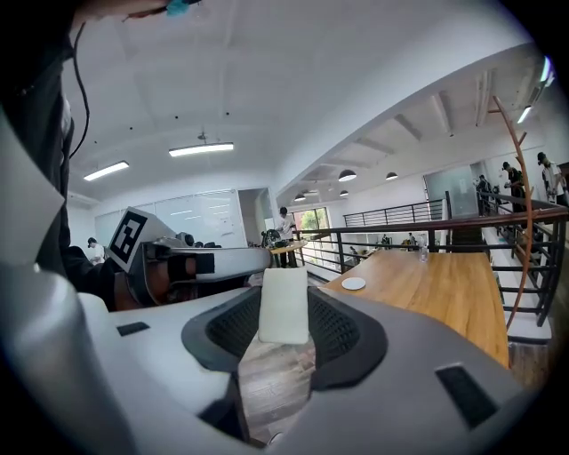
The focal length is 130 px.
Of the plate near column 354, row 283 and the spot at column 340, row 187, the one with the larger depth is the spot at column 340, row 187.
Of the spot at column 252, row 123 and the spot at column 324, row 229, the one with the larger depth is the spot at column 252, row 123.
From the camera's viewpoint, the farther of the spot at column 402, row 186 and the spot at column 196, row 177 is the spot at column 402, row 186.
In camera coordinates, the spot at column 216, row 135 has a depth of 2.7 m.
